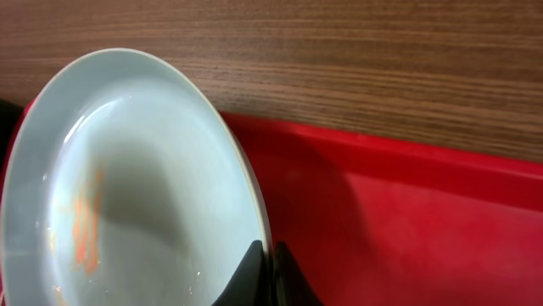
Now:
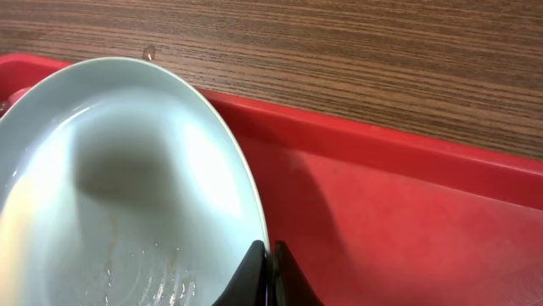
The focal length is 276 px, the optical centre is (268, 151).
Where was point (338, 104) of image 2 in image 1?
[333, 113]
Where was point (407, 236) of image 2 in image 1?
[405, 243]
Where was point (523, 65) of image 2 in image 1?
[527, 58]
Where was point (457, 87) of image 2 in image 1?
[454, 86]
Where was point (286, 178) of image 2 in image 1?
[284, 187]
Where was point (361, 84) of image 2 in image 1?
[354, 91]
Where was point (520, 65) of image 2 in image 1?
[524, 57]
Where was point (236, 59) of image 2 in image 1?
[236, 76]
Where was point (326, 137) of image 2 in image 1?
[317, 147]
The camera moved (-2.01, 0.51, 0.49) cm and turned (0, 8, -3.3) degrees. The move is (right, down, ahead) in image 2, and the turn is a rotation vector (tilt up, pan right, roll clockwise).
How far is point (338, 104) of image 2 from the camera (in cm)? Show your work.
In image 1: (333, 113)
Lens distortion: small
Corrected for the turn = (333, 113) rotated by (0, -8, 3.3) degrees = (295, 116)
Parallax in x = 295 - 338 = -43 px
Pixels from centre = 295 - 268 = 27 px
Depth = (focal length * move right - pixels from centre * move ahead) / parallax = (276 * (-2.01) - 27 * 0.49) / (-43) = (-554.76 - 13.23) / (-43) = -567.99 / (-43) = 13.2 cm
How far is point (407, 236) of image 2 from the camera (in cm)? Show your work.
In image 1: (405, 243)
Lens distortion: small
Corrected for the turn = (405, 243) rotated by (0, -8, 3.3) degrees = (355, 244)
Parallax in x = 355 - 407 = -52 px
Pixels from centre = 355 - 268 = 87 px
Depth = (focal length * move right - pixels from centre * move ahead) / parallax = (276 * (-2.01) - 87 * 0.49) / (-52) = (-554.76 - 42.63) / (-52) = -597.39 / (-52) = 11.5 cm
